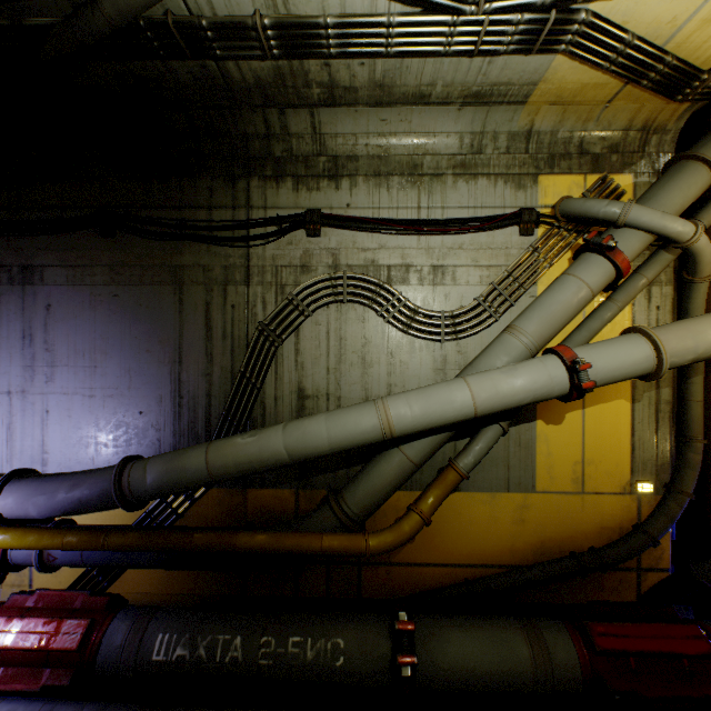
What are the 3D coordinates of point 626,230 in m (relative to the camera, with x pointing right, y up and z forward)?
(3.28, 1.51, 4.30)

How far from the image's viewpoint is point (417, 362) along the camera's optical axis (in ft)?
16.6

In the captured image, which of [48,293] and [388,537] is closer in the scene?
[388,537]

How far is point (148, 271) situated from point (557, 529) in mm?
6930

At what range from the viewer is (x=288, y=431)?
13.0 ft

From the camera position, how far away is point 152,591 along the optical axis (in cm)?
518

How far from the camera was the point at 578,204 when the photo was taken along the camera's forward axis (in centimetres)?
450

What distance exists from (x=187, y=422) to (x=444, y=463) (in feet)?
12.4

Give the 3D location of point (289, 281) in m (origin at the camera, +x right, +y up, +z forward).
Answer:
(-0.95, 1.07, 5.12)

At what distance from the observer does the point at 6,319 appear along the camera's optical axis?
524 cm

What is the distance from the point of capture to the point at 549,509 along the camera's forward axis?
5.03 meters

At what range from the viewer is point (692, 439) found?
473cm

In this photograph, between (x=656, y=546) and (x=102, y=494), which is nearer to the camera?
(x=102, y=494)

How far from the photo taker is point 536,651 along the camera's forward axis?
12.7 feet

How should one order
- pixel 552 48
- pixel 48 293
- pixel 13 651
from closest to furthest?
1. pixel 552 48
2. pixel 13 651
3. pixel 48 293

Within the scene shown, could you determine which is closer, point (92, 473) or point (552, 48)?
point (552, 48)

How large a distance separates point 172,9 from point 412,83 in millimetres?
2583

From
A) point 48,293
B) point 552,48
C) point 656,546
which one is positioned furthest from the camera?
point 48,293

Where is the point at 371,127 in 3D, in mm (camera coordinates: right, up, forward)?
(223, 3166, 4930)

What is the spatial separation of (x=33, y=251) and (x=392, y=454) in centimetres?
593

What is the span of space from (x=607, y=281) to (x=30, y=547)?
752 cm

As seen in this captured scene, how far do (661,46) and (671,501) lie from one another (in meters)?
5.39

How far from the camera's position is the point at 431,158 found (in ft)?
16.6
